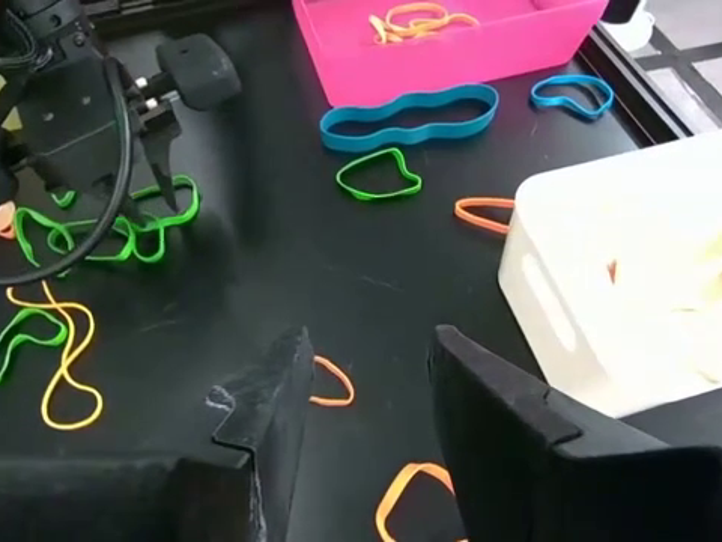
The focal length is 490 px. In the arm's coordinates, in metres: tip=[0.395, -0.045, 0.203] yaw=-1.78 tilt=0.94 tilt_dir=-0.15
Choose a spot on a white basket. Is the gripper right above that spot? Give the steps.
White basket: at (665, 286)
Going straight down, the gripper lands at: (376, 495)
Gap right in the picture: about 0.197 m
Gap up in the picture: about 0.121 m
Picture right, in the arm's axes = (cos(yaw), sin(yaw)) = (cos(-1.78), sin(-1.78)) = (-0.208, -0.978)
Picture up, in the arm's axes = (-sin(yaw), cos(yaw)) = (0.978, -0.208)
Move = gap right * picture right + gap up * picture up = 0.197 * (-0.208, -0.978) + 0.121 * (0.978, -0.208) = (0.077, -0.218) m
New position = tip + move = (0.395, -0.045) + (0.077, -0.218) = (0.472, -0.263) m
Length of the move = sqrt(0.077^2 + (-0.218)^2) = 0.231 m
Lined up (within 0.02 m)? 0.231 >= 0.02, so no
